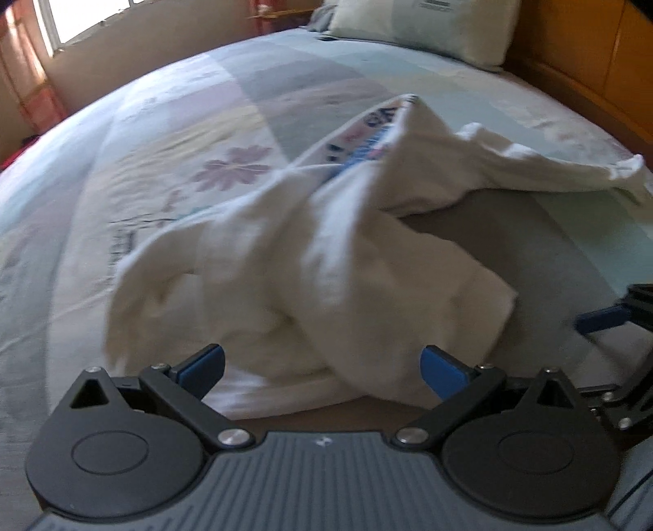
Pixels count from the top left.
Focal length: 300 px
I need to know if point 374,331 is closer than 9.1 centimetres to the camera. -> no
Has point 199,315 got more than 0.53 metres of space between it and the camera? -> no
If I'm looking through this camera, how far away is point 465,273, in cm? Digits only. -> 22.9
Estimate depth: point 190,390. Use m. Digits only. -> 0.104
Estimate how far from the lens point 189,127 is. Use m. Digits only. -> 0.482
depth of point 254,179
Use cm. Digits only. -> 35.1
